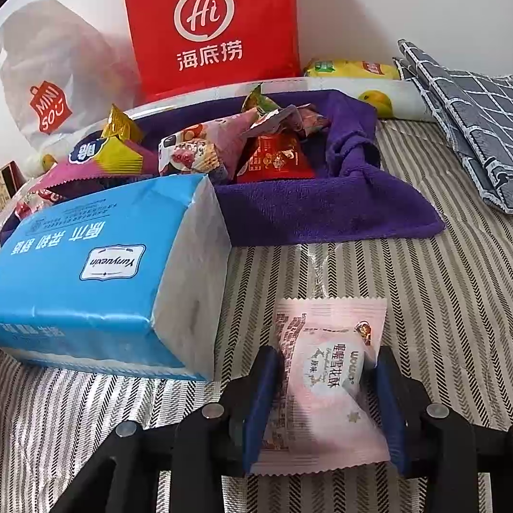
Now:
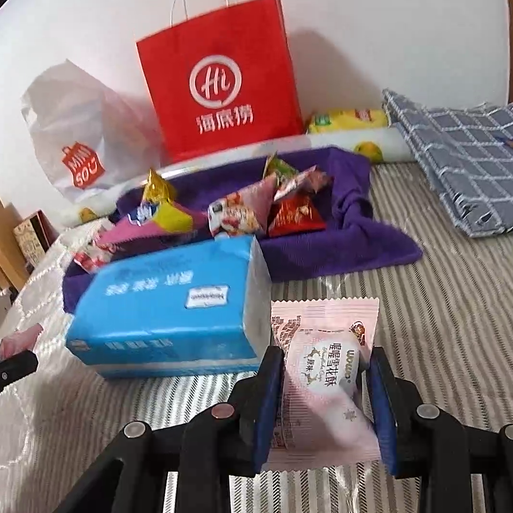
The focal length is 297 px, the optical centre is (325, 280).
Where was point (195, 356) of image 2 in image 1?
[98, 353]
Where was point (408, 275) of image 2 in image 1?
[424, 253]
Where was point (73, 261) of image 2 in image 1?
[13, 213]
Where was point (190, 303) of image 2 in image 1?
[86, 272]
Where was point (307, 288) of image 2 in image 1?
[281, 260]
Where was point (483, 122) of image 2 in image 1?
[509, 93]
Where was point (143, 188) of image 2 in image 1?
[104, 128]
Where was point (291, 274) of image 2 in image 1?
[260, 237]
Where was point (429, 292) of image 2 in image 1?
[454, 281]
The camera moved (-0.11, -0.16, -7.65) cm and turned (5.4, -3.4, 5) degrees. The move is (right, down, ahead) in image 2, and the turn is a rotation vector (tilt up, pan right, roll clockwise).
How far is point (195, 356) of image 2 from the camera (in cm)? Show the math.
Same point in image 1: (98, 353)
Lens distortion: too large to triangulate
Estimated depth ≈ 17.0 cm
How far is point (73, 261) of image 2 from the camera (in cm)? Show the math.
Same point in image 1: (13, 213)
Lens distortion: too large to triangulate
Estimated depth ≈ 26.3 cm
